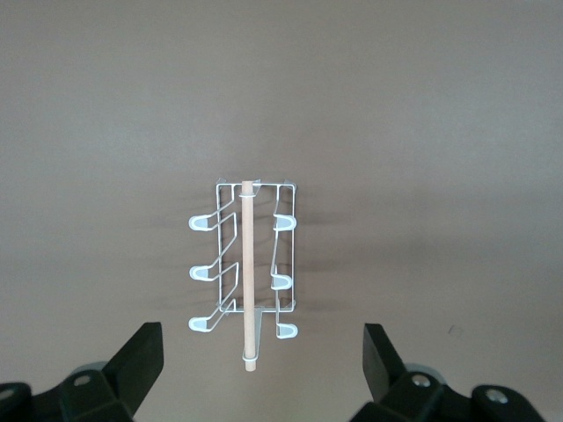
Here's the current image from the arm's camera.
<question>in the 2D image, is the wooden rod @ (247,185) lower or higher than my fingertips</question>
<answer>higher</answer>
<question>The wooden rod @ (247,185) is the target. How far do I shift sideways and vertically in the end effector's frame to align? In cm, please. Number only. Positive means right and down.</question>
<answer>(-3.5, -7.6)</answer>
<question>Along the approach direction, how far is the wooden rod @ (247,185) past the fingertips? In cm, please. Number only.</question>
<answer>25.9</answer>
